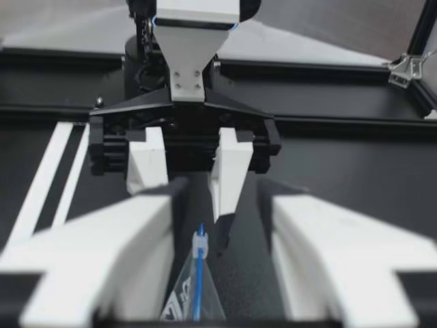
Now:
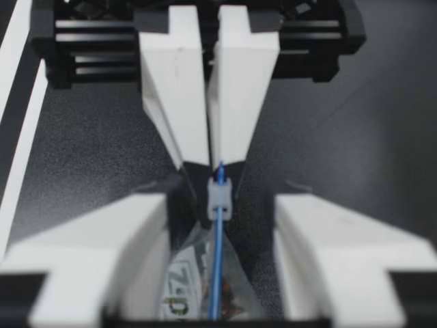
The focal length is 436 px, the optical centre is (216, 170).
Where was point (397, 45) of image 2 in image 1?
[331, 169]
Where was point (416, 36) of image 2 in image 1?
[346, 163]
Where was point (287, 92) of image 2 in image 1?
[251, 201]
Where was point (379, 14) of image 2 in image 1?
[317, 148]
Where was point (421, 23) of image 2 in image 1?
[349, 154]
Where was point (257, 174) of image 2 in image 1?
[229, 259]
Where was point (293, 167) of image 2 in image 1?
[257, 253]
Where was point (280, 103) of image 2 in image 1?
[246, 209]
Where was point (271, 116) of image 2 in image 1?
[239, 218]
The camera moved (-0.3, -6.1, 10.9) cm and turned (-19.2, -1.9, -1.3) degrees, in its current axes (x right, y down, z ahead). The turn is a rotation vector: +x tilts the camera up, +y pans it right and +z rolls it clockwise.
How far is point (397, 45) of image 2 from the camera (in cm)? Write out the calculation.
Match in image 1: (331, 169)
Lens distortion: small
Corrected for the turn = (331, 169) rotated by (19.2, 1.9, 1.3) degrees = (356, 19)
Shift in x = 356 - 397 = -41 px
Pixels from centre = 356 - 216 = 140 px
Depth = (focal length * move right - pixels from centre * move ahead) / shift = (436 * (-0.3) - 140 * 10.9) / (-41) = (-130.8 - 1526) / (-41) = -1656.8 / (-41) = 40.4 cm
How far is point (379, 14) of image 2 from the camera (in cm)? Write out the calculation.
Match in image 1: (317, 148)
Lens distortion: small
Corrected for the turn = (317, 148) rotated by (19.2, 1.9, 1.3) degrees = (343, -5)
Shift in x = 343 - 379 = -36 px
Pixels from centre = 343 - 216 = 127 px
Depth = (focal length * move right - pixels from centre * move ahead) / shift = (436 * (-0.3) - 127 * 10.9) / (-36) = (-130.8 - 1384.3) / (-36) = -1515.1 / (-36) = 42.1 cm
